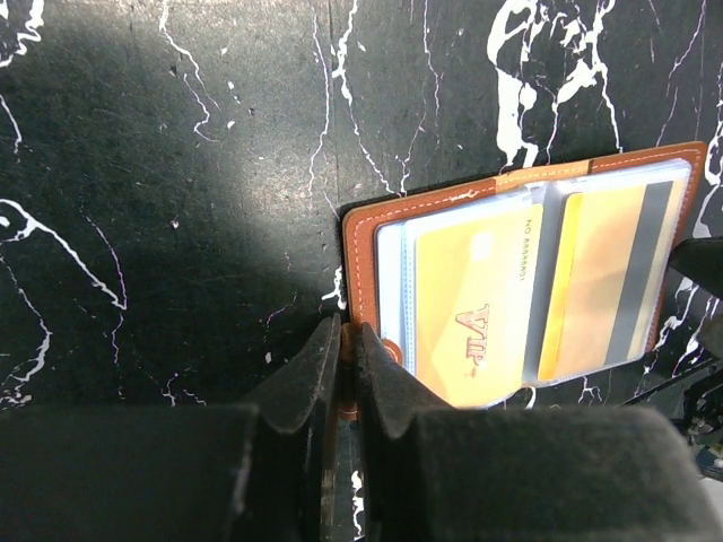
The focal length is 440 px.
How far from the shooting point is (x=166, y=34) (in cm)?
9.8

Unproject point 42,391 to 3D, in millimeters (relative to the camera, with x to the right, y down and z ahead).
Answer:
(-82, 31, 116)

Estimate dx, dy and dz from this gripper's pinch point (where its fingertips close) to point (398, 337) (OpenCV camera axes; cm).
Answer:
(1.7, 0.3, 0.4)

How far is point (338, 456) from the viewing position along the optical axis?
17.6cm

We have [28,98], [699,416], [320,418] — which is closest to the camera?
[320,418]

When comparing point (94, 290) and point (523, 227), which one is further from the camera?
point (523, 227)

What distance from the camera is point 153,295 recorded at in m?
0.119

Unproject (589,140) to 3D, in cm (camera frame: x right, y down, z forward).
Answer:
(9.2, -5.2, 17.1)

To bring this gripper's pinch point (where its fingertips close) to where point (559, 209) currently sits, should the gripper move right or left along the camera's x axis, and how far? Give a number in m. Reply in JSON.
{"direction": "right", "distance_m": 0.077}

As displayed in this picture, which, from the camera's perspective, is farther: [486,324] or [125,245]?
[486,324]

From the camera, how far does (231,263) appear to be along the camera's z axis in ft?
0.412

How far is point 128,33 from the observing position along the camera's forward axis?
0.095 meters

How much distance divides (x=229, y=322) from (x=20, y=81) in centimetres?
7.5

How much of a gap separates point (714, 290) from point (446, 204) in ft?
0.474

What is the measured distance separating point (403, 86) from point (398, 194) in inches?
1.26

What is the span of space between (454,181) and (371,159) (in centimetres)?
3.3

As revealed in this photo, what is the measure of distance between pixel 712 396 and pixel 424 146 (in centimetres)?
33.0

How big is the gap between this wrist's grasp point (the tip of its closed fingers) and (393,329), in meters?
0.016

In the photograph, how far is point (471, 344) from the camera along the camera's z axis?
16.7 cm

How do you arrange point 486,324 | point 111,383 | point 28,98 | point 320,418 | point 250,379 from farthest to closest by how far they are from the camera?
point 486,324
point 250,379
point 111,383
point 28,98
point 320,418

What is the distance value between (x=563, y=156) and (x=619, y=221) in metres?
0.035

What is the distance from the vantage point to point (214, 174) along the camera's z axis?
0.375 ft

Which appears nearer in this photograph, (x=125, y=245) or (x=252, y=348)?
(x=125, y=245)

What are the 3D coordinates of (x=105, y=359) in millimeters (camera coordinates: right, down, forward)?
(-68, 23, 120)

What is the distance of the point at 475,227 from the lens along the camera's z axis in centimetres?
14.7

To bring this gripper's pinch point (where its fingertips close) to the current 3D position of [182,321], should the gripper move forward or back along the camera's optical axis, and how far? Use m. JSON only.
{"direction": "back", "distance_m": 0.024}

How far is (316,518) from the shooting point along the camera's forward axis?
0.231 feet
